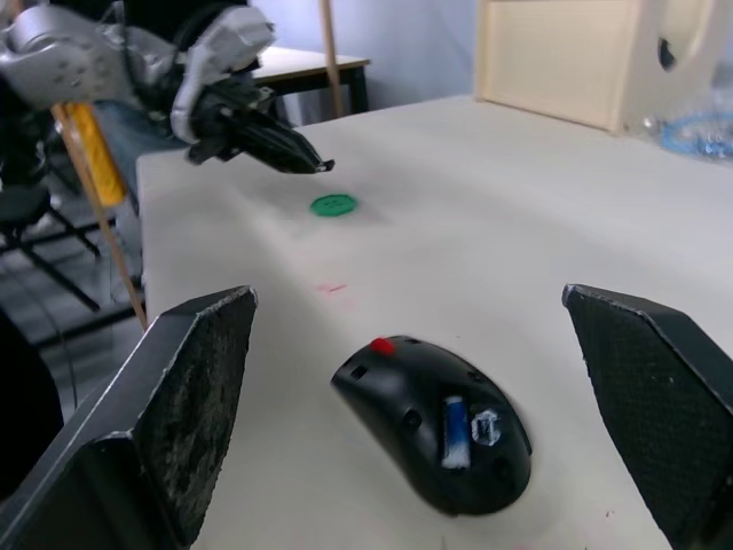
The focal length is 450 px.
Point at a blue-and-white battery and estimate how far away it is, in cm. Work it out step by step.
Position in the image: (455, 415)
Edge pixels: (455, 395), (455, 469)
Apparent span = 469 - 395 = 74 px
Real span: about 3.1 cm
Depth = focal length * real span / apparent span = 450 * 3.1 / 74 = 18.9 cm
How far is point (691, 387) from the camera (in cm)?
6.4
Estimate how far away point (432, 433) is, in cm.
19.0
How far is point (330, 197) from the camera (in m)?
0.491
